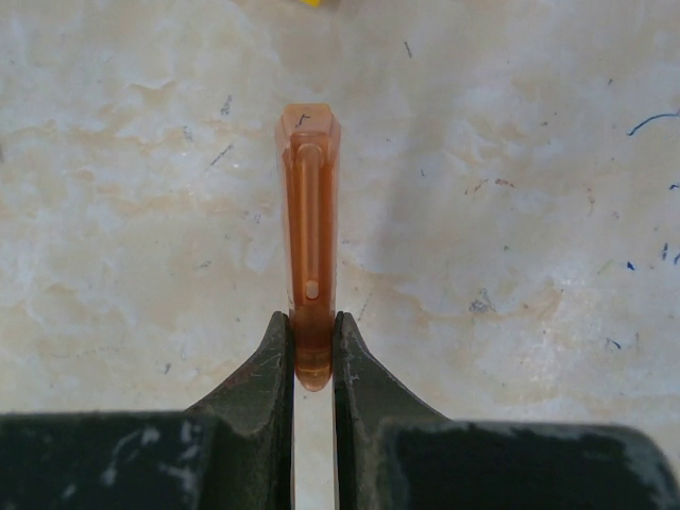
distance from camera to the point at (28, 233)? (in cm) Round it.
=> 27 centimeters
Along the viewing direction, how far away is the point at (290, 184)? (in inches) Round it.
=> 4 inches
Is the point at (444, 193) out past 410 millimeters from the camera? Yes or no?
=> no
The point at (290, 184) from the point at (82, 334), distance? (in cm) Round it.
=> 23 centimeters
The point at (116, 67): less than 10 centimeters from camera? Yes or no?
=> no
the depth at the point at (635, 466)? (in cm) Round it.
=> 3 centimeters
